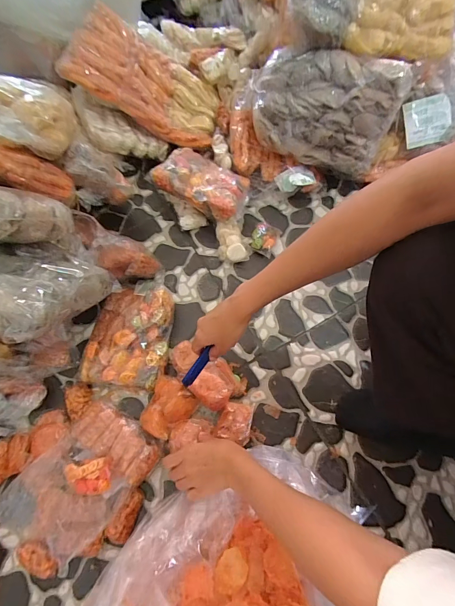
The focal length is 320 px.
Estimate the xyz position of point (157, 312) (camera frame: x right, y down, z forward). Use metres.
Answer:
(-0.129, 0.018, 0.594)

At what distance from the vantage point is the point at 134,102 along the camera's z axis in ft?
2.293

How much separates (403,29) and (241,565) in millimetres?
901

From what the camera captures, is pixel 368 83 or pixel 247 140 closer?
pixel 368 83

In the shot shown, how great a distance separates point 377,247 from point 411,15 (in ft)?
1.928

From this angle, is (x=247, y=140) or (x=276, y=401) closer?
(x=276, y=401)

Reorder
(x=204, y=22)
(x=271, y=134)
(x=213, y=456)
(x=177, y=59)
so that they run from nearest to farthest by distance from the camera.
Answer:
(x=213, y=456) → (x=271, y=134) → (x=177, y=59) → (x=204, y=22)

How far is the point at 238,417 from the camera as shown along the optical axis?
21.05 inches

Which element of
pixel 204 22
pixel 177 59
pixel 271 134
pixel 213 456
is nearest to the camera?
pixel 213 456

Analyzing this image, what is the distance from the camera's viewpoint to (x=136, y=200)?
2.472ft

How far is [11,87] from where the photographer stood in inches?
20.07

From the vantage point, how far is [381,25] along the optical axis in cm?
60.0

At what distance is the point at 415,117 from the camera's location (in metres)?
0.670

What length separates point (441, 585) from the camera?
0.183 metres

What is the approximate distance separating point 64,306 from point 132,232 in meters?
0.312

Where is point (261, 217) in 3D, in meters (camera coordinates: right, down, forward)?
(0.074, -0.185, 0.719)

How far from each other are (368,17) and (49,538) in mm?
978

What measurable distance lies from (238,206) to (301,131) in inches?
7.60

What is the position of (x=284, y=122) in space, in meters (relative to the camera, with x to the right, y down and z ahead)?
(0.112, -0.359, 0.662)

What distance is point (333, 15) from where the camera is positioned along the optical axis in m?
0.571

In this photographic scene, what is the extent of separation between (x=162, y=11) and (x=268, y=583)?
4.413ft

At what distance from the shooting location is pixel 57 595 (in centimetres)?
45.4

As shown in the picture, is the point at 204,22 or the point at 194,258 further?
the point at 204,22
